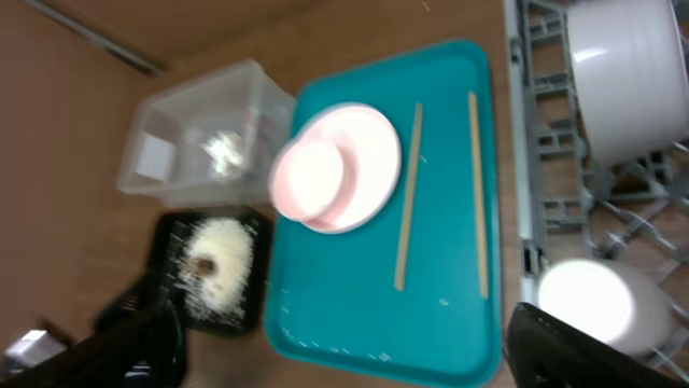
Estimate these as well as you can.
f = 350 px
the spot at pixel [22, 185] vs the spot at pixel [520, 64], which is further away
spot at pixel [22, 185]

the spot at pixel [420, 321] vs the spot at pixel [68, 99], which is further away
spot at pixel [68, 99]

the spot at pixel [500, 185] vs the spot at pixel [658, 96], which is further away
spot at pixel [500, 185]

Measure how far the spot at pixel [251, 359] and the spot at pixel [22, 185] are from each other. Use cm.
69.0

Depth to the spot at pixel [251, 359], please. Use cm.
49.7

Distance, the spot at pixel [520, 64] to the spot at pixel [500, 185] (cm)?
13.0

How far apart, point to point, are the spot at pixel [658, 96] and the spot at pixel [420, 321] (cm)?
29.0

